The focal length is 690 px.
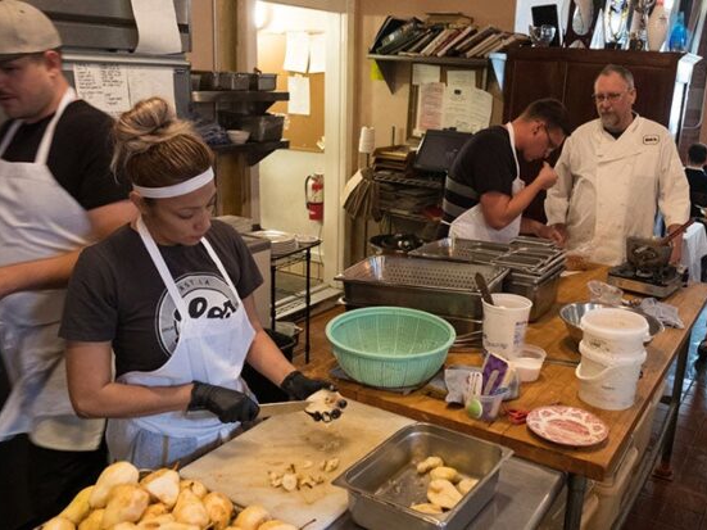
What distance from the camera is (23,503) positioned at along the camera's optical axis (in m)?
2.24

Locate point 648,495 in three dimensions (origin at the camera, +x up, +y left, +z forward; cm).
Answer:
(-98, -126, 287)

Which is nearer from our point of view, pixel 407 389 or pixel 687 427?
pixel 407 389

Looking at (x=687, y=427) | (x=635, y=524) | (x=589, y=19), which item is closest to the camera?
(x=635, y=524)

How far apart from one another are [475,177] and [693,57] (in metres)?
2.14

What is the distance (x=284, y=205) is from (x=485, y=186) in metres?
3.17

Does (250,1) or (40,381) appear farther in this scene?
(250,1)

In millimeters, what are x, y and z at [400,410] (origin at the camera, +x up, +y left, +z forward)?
(-344, -113, 1626)

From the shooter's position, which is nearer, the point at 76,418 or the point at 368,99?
the point at 76,418

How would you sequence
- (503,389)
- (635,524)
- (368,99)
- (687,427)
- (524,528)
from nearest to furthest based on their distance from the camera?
(524,528) < (503,389) < (635,524) < (687,427) < (368,99)

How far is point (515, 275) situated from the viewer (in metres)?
2.05

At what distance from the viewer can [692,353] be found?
14.6 ft

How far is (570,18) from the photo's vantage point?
4.14 meters

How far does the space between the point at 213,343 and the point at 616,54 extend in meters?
3.31

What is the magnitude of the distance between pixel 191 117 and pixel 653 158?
2.11 meters

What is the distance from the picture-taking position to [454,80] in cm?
473

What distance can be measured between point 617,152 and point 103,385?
263cm

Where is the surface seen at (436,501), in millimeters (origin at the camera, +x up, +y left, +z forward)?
(-424, -150, 1226)

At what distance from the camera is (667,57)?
3.72 m

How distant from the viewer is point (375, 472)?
1.32m

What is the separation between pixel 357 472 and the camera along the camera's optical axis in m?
1.26

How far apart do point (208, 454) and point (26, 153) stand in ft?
2.80

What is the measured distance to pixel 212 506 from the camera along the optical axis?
3.87 ft
